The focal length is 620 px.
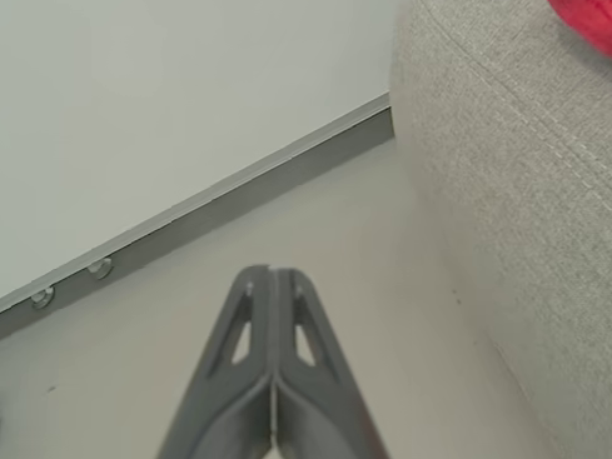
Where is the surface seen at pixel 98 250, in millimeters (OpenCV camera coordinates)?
(-278, 27, 809)

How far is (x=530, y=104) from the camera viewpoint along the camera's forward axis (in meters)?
0.272

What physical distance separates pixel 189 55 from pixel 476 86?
438 mm

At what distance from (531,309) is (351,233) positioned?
472mm

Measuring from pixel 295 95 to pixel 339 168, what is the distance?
0.449 feet

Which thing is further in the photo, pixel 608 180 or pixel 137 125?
pixel 137 125

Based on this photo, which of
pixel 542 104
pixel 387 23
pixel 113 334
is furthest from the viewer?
pixel 113 334

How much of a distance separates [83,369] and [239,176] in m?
0.329

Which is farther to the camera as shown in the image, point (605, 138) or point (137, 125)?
point (137, 125)

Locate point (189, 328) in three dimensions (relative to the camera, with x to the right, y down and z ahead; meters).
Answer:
(-0.145, 0.122, 0.754)

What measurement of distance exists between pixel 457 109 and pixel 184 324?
0.526 meters

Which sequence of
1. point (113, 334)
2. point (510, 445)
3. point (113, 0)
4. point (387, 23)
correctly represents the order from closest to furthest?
point (510, 445) < point (113, 0) < point (387, 23) < point (113, 334)

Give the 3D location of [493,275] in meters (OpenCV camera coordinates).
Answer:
(0.093, 0.023, 0.313)

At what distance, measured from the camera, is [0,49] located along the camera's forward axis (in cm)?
62.5

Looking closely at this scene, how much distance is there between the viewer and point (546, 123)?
262 millimetres

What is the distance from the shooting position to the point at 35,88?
25.89 inches

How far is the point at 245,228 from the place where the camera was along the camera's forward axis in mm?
835

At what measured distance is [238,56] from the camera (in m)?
0.687

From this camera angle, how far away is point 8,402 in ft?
2.658

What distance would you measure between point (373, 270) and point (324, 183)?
178 mm

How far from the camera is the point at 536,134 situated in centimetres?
26.6

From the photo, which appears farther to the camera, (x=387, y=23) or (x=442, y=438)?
(x=387, y=23)

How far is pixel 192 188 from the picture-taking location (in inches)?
30.82
